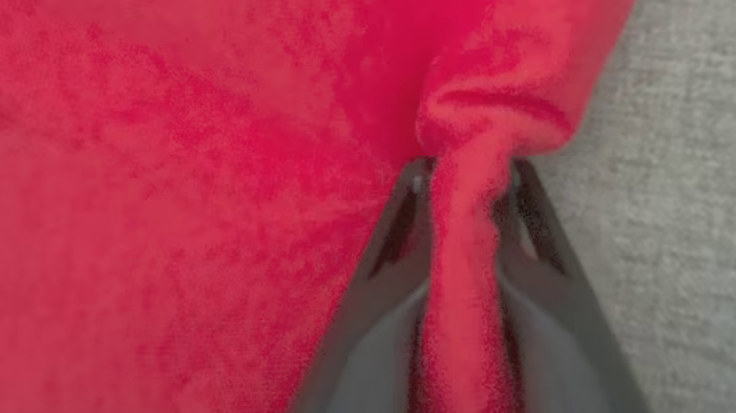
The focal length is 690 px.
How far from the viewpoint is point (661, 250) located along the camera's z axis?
0.099m

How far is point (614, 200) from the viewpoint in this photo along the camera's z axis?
3.98 inches

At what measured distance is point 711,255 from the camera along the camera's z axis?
9.7cm

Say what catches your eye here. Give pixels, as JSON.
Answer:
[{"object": "garment", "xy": [32, 177]}]

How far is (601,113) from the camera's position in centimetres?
10.3

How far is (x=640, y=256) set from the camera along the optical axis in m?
0.099

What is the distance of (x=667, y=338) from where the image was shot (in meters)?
0.098
